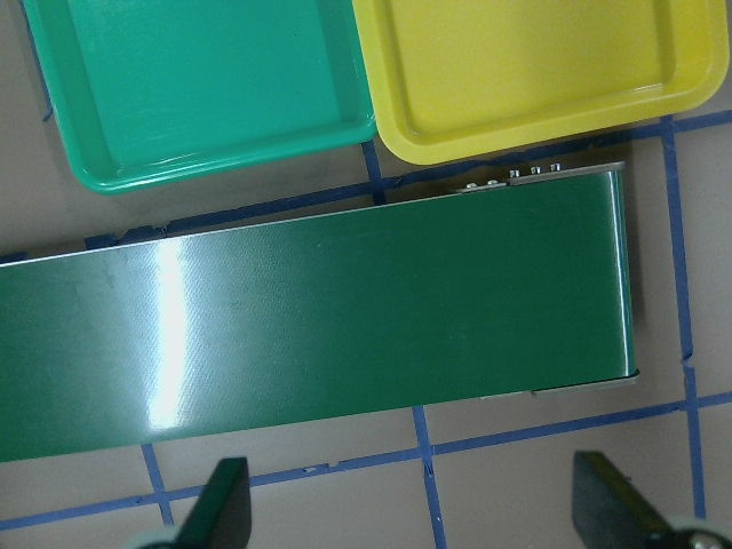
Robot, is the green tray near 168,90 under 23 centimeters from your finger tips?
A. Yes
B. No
B. No

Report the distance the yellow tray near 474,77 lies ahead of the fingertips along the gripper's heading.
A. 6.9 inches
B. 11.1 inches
B. 11.1 inches

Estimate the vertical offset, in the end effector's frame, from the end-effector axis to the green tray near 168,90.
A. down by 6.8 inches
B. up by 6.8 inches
B. up by 6.8 inches

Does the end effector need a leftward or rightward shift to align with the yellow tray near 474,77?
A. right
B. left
A. right

